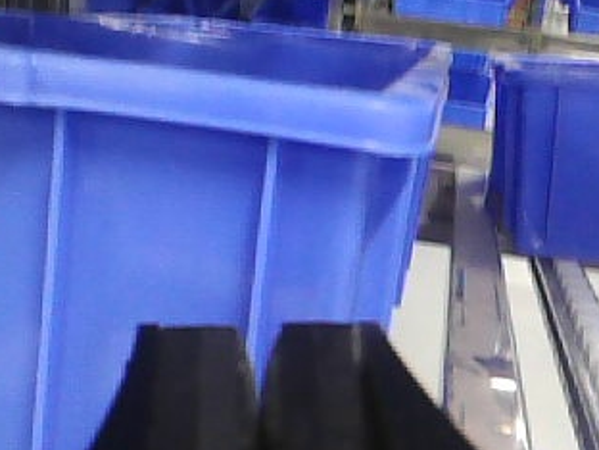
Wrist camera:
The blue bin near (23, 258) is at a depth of 12.1 in.
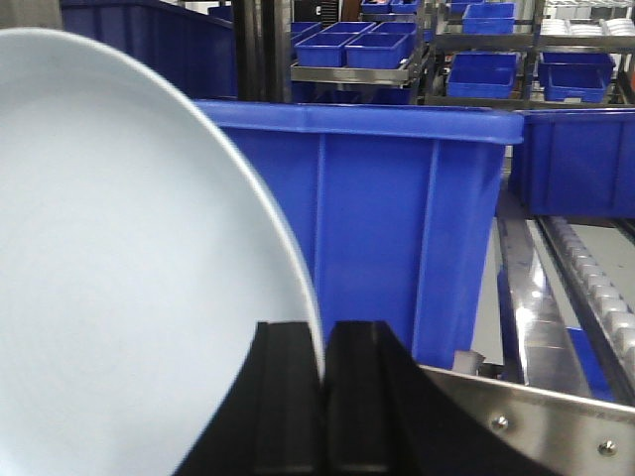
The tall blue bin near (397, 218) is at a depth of 12.1 in.
